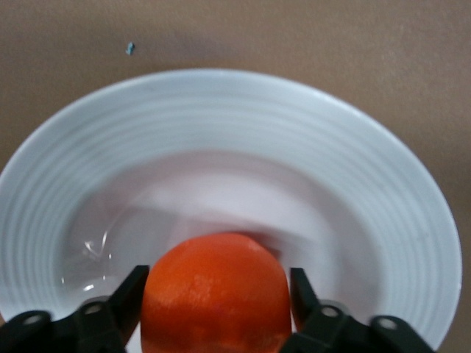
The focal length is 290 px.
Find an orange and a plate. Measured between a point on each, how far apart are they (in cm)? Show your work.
Orange: at (216, 296), depth ≈ 11.0 cm
Plate: at (164, 158), depth ≈ 13.1 cm
Difference in the image plane ≈ 6.0 cm
Depth difference = 13.1 − 11.0 = 2.1 cm
Total distance = √(difference in the image plane² + depth difference²) = √(6.0² + 2.1²) = 6.4 cm
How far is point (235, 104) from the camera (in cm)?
10.7
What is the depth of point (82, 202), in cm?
13.7
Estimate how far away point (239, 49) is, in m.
0.120
